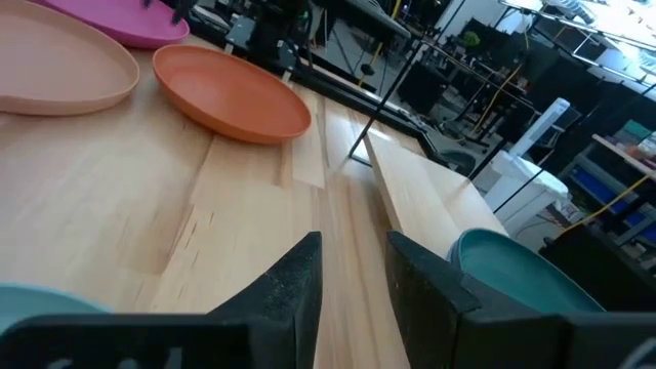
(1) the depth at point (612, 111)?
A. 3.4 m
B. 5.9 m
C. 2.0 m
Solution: A
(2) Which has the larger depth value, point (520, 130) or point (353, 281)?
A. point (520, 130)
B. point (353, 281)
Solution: A
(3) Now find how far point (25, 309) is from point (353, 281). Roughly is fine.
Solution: 0.2 m.
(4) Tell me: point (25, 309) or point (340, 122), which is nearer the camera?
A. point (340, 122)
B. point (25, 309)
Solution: B
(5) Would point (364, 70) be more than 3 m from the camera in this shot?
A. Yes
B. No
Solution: B
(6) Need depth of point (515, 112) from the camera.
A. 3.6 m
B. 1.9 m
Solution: A
